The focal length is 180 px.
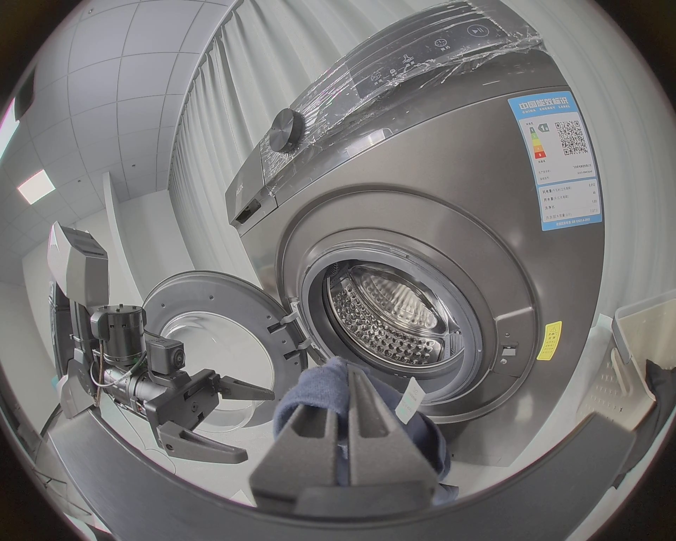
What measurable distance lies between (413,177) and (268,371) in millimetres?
464

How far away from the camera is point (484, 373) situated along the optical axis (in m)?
0.182

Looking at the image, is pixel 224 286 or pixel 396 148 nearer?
pixel 396 148

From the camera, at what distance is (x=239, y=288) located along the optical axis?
34.9 cm

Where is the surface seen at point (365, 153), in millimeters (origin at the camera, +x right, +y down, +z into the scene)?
(27, -118, 164)

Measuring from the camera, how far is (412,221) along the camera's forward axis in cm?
17.7

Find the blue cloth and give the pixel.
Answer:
[317, 388]

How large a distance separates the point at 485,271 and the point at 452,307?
0.178 ft

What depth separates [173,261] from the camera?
2.502 m

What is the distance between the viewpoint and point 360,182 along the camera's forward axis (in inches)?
7.27

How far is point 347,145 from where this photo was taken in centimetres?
17.0

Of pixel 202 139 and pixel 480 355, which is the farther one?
pixel 202 139

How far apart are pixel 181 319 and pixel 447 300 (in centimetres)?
49.3

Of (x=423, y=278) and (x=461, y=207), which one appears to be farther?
(x=423, y=278)

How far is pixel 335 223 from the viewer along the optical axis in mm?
239

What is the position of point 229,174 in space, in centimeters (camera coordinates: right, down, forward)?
(-86.9, -75.7, 121.8)

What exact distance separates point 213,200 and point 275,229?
1771mm

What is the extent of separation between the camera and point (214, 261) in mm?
2030
